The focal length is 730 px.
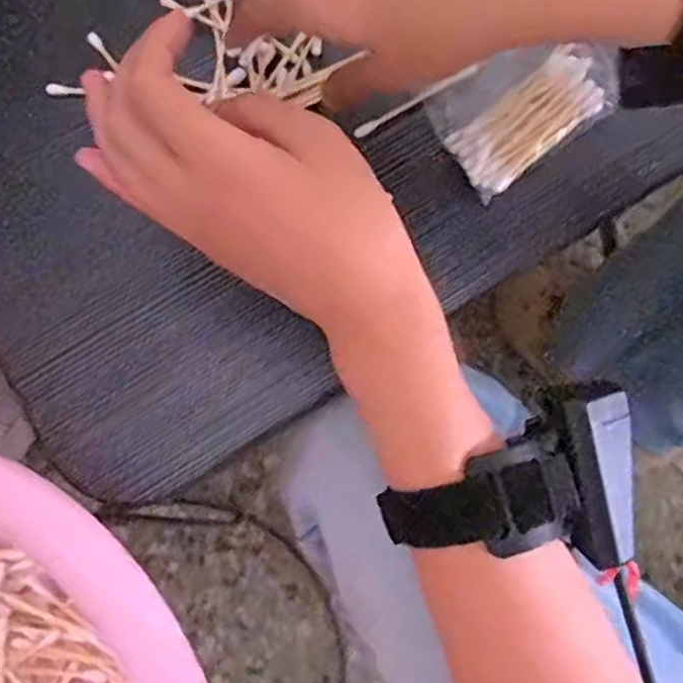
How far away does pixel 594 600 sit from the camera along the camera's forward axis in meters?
0.287

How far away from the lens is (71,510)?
0.911ft

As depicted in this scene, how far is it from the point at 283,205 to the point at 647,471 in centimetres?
70.7

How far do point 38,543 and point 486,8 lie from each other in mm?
245

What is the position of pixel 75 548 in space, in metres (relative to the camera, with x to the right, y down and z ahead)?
(-0.098, 0.076, 0.275)

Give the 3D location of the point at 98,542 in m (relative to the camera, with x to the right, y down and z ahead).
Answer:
(-0.090, 0.074, 0.276)

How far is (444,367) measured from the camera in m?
0.269

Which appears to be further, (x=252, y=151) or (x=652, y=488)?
(x=652, y=488)

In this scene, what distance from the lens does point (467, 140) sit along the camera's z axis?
13.31 inches

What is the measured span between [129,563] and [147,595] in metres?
0.013

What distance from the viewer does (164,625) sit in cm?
26.7

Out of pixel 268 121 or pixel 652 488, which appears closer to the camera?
pixel 268 121

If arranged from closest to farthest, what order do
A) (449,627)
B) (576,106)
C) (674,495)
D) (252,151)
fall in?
1. (252,151)
2. (449,627)
3. (576,106)
4. (674,495)

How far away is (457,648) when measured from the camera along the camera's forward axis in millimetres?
286

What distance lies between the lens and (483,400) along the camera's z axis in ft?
1.202

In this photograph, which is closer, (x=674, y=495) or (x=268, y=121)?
(x=268, y=121)

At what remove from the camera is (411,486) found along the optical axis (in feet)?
0.887

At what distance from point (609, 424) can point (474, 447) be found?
6.4 centimetres

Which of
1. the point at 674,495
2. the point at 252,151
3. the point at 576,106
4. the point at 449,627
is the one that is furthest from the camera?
the point at 674,495

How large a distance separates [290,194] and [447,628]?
175 millimetres

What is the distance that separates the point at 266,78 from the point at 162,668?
0.267m

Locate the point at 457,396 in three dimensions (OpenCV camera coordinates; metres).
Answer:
(0.043, 0.020, 0.269)

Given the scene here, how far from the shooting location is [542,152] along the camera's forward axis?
331mm
